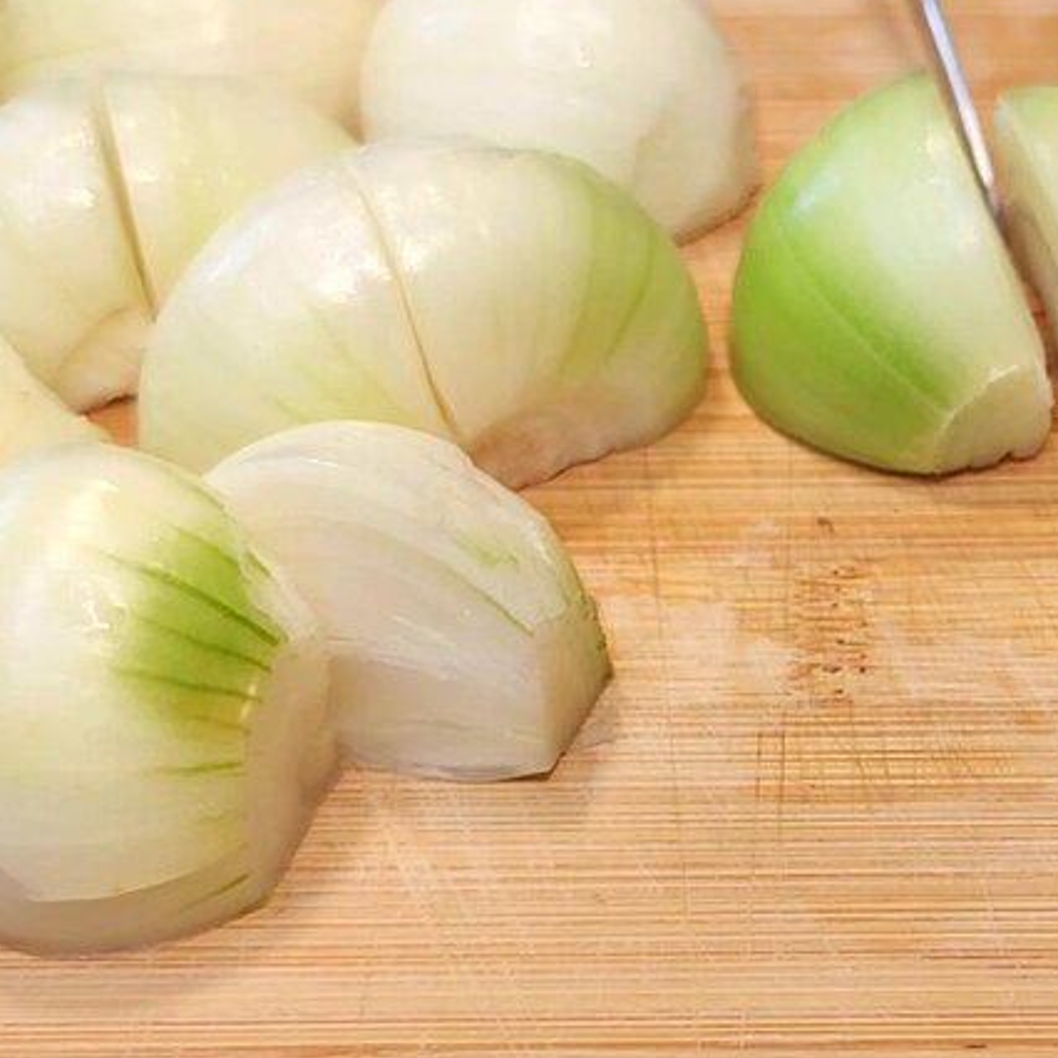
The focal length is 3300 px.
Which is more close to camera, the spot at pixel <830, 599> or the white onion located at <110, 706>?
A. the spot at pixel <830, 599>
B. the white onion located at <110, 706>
B
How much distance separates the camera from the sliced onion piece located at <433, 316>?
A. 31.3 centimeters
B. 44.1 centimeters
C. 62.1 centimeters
A
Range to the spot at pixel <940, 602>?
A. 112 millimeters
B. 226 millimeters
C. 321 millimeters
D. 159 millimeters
C
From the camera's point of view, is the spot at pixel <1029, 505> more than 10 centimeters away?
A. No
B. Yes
B
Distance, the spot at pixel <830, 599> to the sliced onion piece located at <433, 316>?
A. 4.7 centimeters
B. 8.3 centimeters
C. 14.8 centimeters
A
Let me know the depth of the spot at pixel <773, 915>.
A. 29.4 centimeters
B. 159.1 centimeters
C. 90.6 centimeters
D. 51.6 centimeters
A
